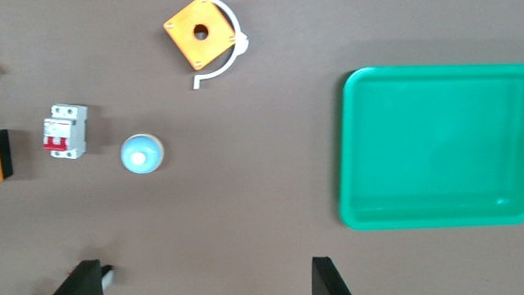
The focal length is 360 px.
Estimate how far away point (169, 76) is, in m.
0.56
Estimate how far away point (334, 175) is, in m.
0.59
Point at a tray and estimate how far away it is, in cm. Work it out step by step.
Location: (432, 133)
Endpoints: (430, 66), (433, 226)
Apparent size = √((433 − 430)² + (226 − 66)²) = 160 px
Real size ≈ 26.4 cm
Depth = focal length × real size / apparent size = 360 × 26.4 / 160 = 59.4 cm
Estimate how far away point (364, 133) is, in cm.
58.2
